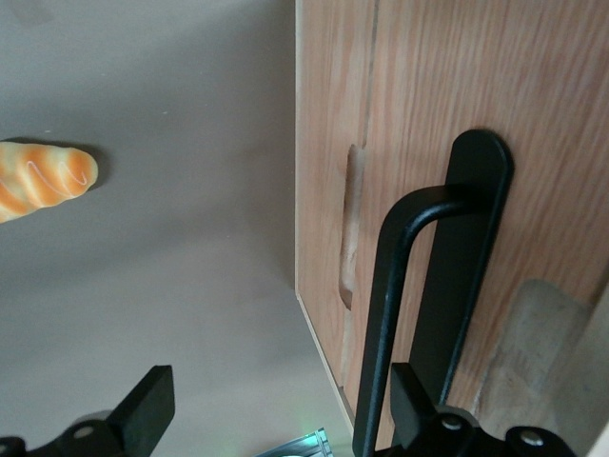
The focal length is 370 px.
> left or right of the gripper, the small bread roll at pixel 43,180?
For the small bread roll at pixel 43,180, it's left.
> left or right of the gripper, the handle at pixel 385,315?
For the handle at pixel 385,315, it's right.
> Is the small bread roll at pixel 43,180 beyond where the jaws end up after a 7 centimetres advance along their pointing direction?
yes
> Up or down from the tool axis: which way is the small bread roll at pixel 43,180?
For pointing at the small bread roll at pixel 43,180, the required vertical shift in the gripper's frame is up.
